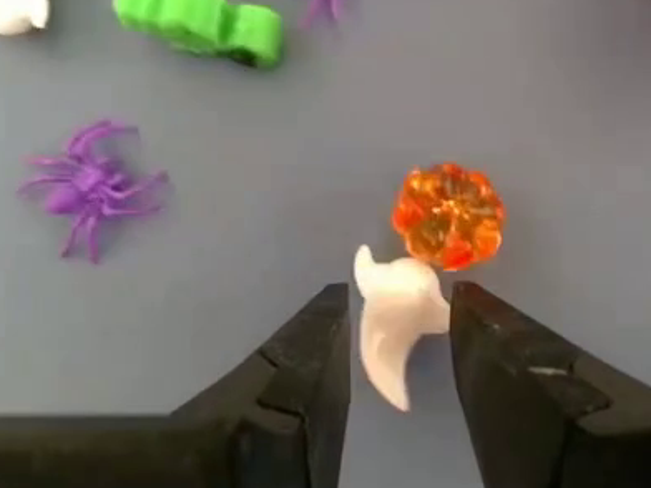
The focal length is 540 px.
Prompt: Calculate the distance from the orange pumpkin seen at <449, 213> to the point at <120, 143>.
Options: 0.03 m | 0.05 m | 0.08 m | 0.12 m
Response: 0.08 m

Prompt: what is distance of the green trinket seen at <198, 12> to the camera
Options: 0.11 m | 0.07 m | 0.05 m | 0.03 m
Response: 0.11 m

Prompt: Range to the point at <562, 166>?
Options: 0.26 m | 0.06 m | 0.55 m | 0.12 m
Response: 0.12 m

Prompt: For this image, determine the depth of the orange pumpkin seen at <449, 213>.
Options: 0.07 m | 0.11 m
Response: 0.11 m

Prompt: From the camera's point of view, is the point at <412, 316> or the point at <323, 425> farther away?
Options: the point at <412, 316> | the point at <323, 425>
Response: the point at <412, 316>

Prompt: Please determine how far apart the white ghost seen at <399, 324> and the green trinket seen at <198, 12> are.
Options: 0.08 m | 0.04 m
Response: 0.08 m

Prompt: Looking at this photo, what's the depth of the point at <538, 191>?
Options: 0.36 m | 0.21 m | 0.12 m | 0.07 m
Response: 0.12 m

Prompt: how far away is the point at <606, 173> from the point at <412, 316>
Options: 0.03 m | 0.02 m | 0.09 m | 0.06 m
Response: 0.06 m

